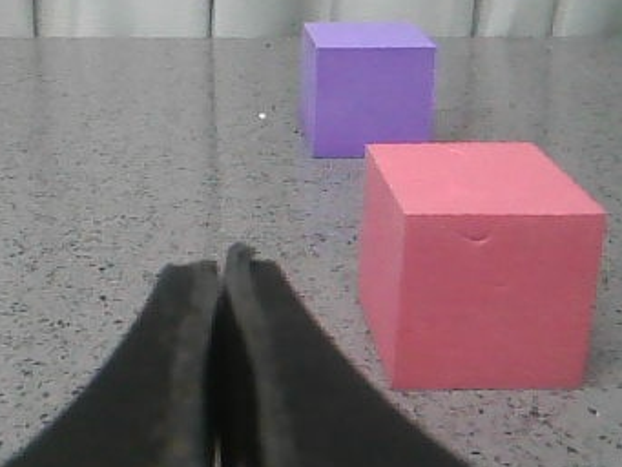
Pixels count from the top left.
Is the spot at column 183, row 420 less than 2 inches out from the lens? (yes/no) no
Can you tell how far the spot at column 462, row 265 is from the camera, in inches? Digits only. 11.1
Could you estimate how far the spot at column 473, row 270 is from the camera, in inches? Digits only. 11.2
